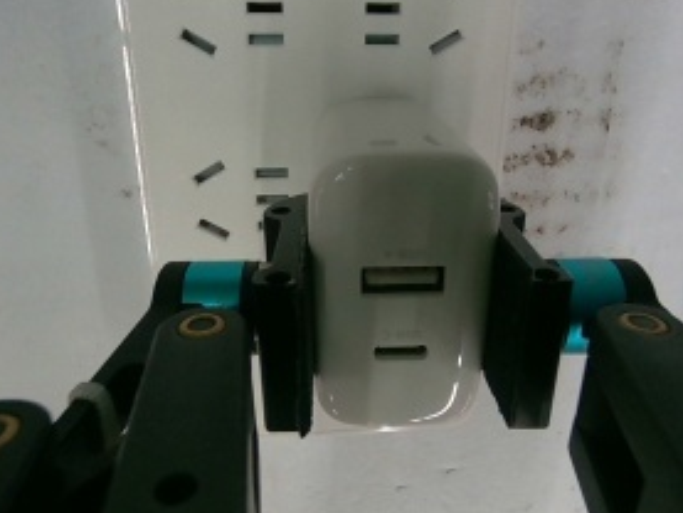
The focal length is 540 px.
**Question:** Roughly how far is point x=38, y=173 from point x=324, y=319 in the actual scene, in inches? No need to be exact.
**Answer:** 4 in.

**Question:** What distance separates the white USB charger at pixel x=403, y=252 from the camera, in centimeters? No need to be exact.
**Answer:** 9 cm.

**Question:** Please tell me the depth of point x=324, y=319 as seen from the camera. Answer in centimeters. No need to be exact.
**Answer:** 10 cm.

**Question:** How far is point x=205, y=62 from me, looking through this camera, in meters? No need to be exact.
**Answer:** 0.11 m.

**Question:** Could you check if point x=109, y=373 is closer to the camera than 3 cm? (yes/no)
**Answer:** No.

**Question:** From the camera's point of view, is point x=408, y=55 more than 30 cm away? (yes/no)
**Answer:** No.

